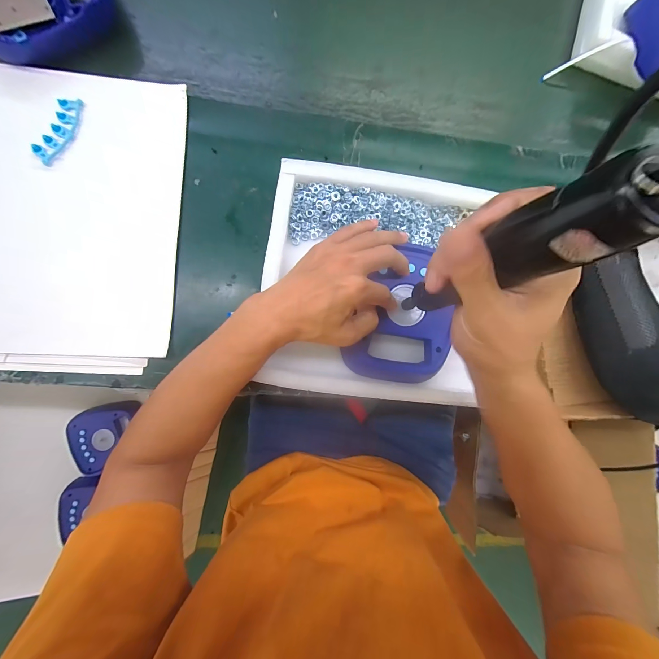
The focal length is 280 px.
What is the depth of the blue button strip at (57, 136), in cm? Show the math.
Edges: (80, 99), (42, 163)
Real span ~ 9.9 cm
Span in pixels = sqrt((80 - 42)**2 + (163 - 99)**2) = 74 px
Depth = focal length * real span / span in pixels = 280 * 9.9 / 74 = 37.5 cm
